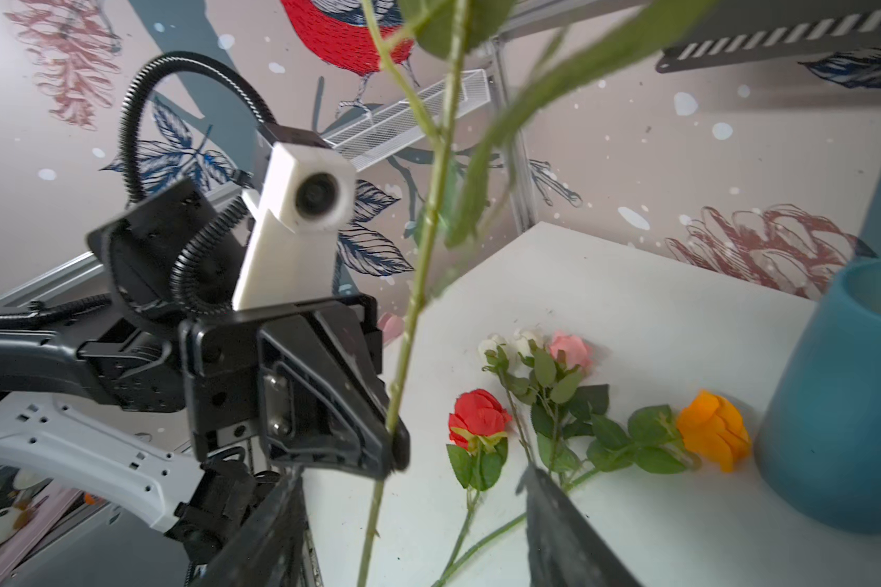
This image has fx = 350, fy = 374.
Q1. If a sonar at the camera pinged, whose echo would come back last, the red rose at <478, 419> or the blue vase?
(A) the red rose
(B) the blue vase
A1. (A) the red rose

Q2. Which one, the red rose at <478, 419> or the blue vase, is not the rightmost of the two?
(A) the blue vase
(B) the red rose
A2. (B) the red rose

Q3. If this scene were split into depth-ordered layers for compositing, would the layer for the blue vase sit above the layer for the red rose at <478, 419>?
(A) yes
(B) no
A3. (A) yes

Q4. If I tell someone standing where the camera is to look left of the blue vase to find the red rose at <478, 419>, is that correct advice?
(A) yes
(B) no
A4. (A) yes

